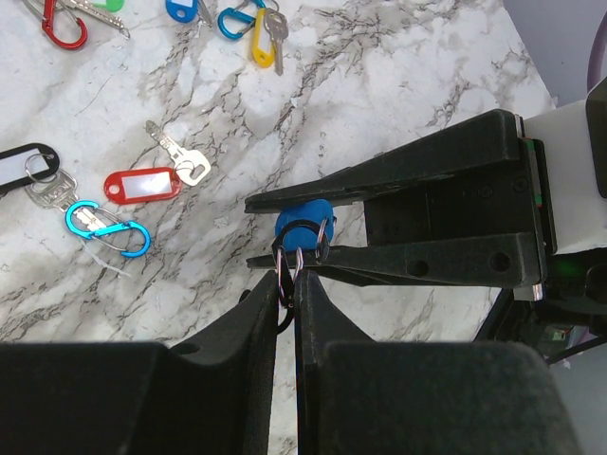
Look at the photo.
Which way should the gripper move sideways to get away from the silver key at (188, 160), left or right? right
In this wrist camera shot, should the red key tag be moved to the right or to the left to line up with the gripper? right
